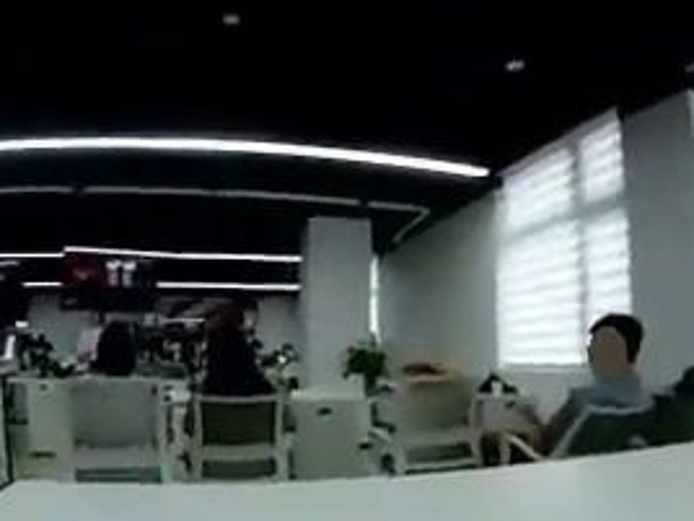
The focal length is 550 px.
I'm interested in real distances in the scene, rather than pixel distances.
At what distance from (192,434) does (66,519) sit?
2.12 m

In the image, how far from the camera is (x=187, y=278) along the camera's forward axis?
5.53 metres

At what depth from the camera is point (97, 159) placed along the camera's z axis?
4.88 m

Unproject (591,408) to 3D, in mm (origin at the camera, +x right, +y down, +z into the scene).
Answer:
(1037, 623, 2115)

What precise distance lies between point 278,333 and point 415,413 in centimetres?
275.8

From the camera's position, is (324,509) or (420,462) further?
(420,462)

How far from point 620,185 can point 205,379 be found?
2903 millimetres

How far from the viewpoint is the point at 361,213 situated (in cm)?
556.8

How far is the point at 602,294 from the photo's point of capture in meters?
3.49

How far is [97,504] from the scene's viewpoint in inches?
29.11

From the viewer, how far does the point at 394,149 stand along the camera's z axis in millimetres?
4606

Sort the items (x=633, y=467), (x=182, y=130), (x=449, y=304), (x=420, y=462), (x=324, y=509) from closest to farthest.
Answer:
(x=324, y=509) → (x=633, y=467) → (x=420, y=462) → (x=182, y=130) → (x=449, y=304)

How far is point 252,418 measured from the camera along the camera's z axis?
2.68 metres

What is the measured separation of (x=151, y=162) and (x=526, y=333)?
3.83 meters

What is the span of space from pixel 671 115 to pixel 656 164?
34.2cm

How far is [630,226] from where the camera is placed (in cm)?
323.8

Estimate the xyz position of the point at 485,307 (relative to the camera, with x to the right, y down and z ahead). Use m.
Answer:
(1.337, 0.447, 5.191)

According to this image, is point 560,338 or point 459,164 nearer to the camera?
point 560,338

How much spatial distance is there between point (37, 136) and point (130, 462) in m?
2.65

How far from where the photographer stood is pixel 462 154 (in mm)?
4747

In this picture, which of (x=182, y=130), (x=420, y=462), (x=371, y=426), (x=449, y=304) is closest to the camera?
(x=420, y=462)

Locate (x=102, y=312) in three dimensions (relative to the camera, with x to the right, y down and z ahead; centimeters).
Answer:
(-162.2, 28.3, 334.9)

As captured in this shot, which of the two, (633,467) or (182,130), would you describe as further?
(182,130)
